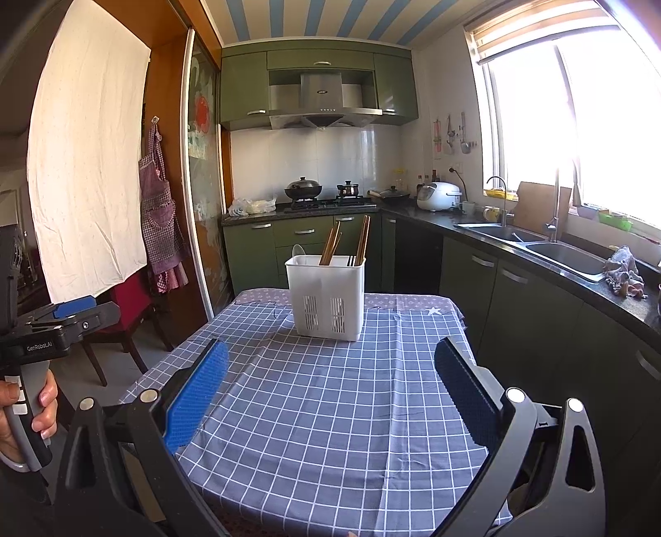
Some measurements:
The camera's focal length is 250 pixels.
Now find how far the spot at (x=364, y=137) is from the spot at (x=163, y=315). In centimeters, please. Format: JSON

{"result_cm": 235.8}

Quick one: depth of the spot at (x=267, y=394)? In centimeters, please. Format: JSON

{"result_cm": 35.7}

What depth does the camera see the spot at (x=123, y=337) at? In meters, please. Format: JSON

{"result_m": 1.031}

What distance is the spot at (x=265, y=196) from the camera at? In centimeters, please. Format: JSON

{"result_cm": 228.3}

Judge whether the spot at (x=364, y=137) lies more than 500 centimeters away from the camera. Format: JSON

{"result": false}

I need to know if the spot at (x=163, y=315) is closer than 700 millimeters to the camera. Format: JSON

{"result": false}

